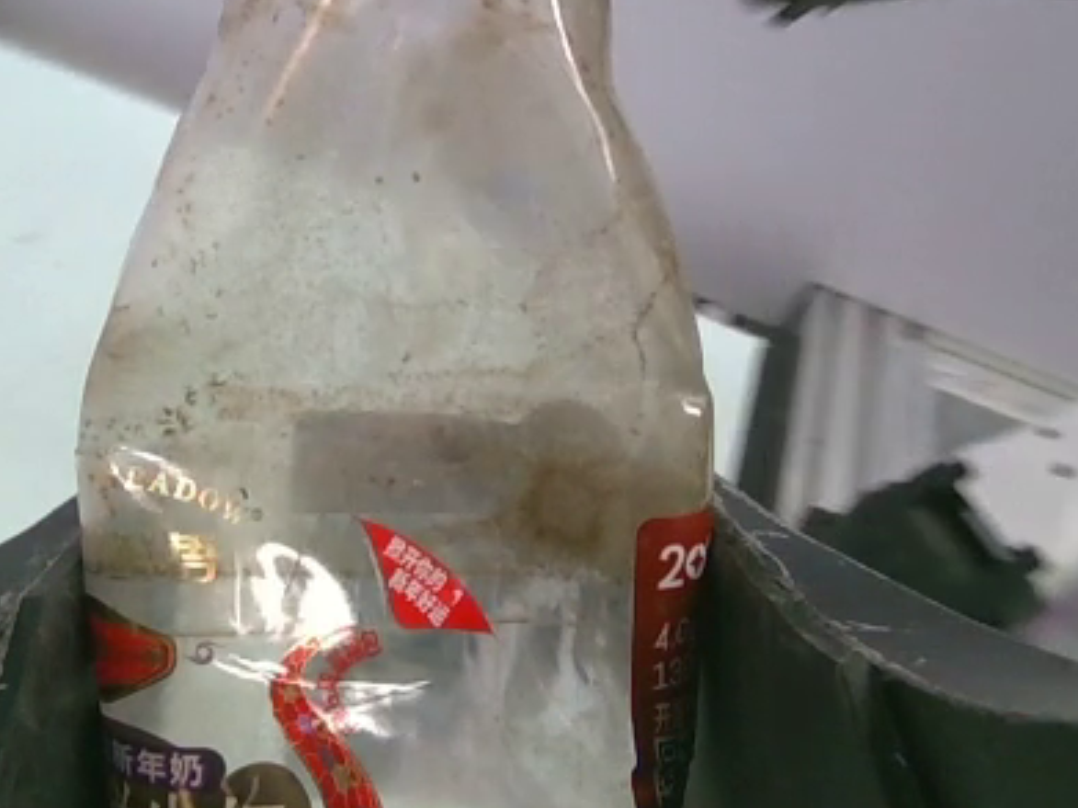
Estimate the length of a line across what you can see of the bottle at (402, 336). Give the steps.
True span ≈ 6.2 cm
Opposite edges: (103, 336), (696, 336)
Apparent span = 696 - 103 = 593 px
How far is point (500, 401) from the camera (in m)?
0.103
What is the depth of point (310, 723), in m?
0.100
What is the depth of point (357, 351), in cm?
10.2
